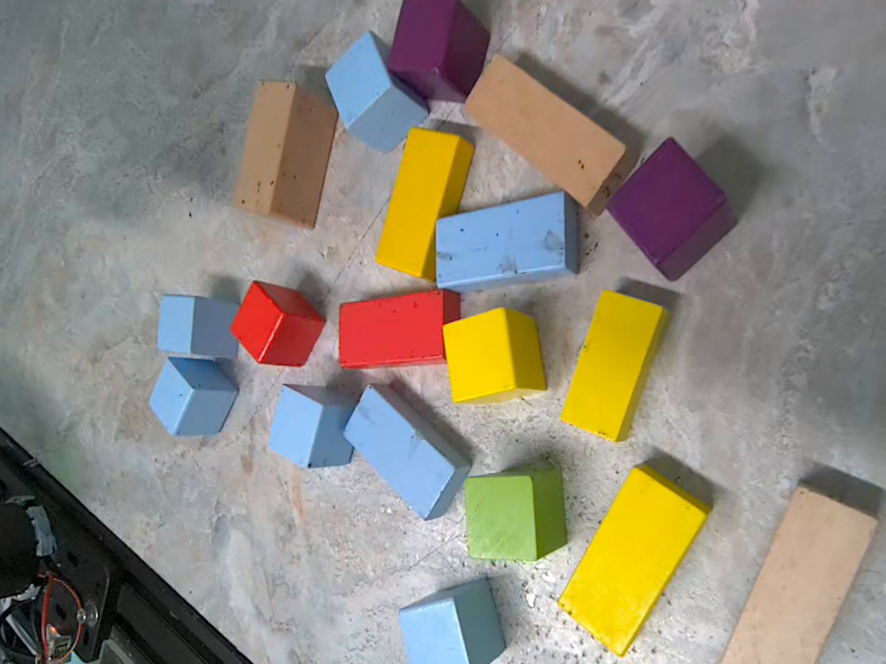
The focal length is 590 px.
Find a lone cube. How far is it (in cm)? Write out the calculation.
Location: (452, 628)
Opposite edges: (404, 646), (500, 621)
Apparent span = √((500 − 404)² + (646 − 621)²) = 99 px
Physical span ≈ 4.2 cm
Depth = focal length × physical span / apparent span = 590 × 4.2 / 99 = 25.0 cm
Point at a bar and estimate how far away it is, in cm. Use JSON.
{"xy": [406, 449], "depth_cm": 26.5}
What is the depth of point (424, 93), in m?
0.272
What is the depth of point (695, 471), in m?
0.221
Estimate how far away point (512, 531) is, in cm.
22.5
